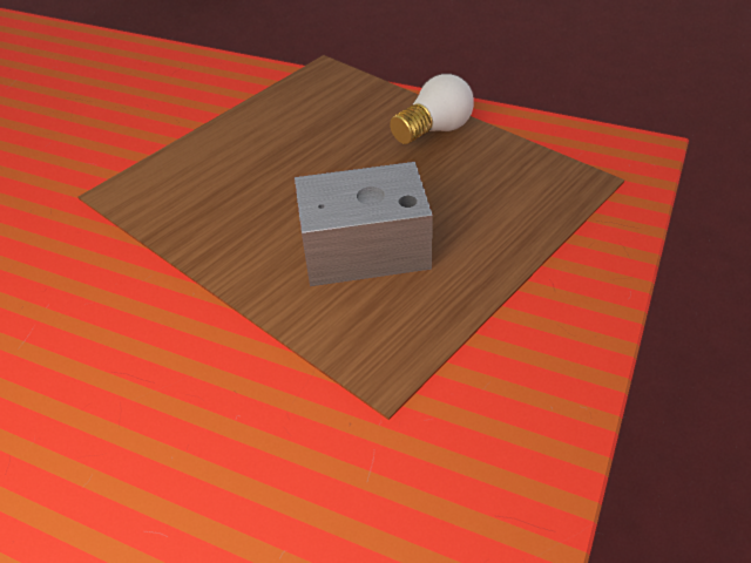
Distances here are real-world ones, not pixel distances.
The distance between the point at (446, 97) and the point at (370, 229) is 17.7cm.
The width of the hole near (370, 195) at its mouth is 1.9cm.
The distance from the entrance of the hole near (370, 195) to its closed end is 0.4cm.
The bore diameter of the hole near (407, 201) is 1.3cm.
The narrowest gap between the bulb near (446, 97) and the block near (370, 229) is 7.1cm.
